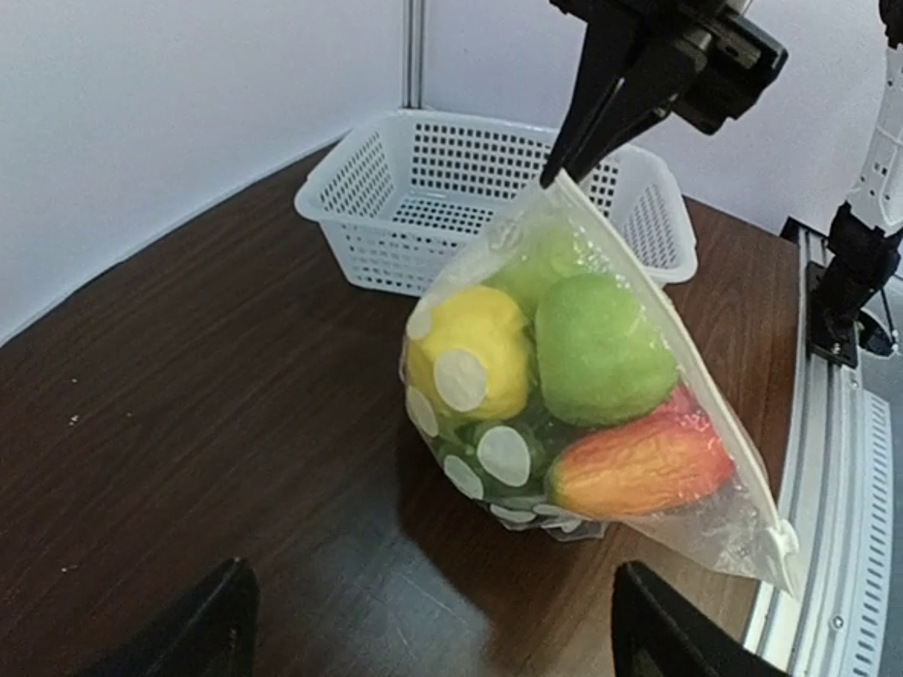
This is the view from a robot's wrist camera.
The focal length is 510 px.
### To slide the yellow lemon at pixel x=467, y=356 until it touches the green apple at pixel x=606, y=365, which way, left or right, must the yellow lemon at pixel x=467, y=356 be pushed as seen in the image?
[A] right
[B] left
A

### With the picture turned half a revolution, where would the gripper lie relative to the green apple at pixel x=606, y=365, left or right?
[A] right
[B] left
A

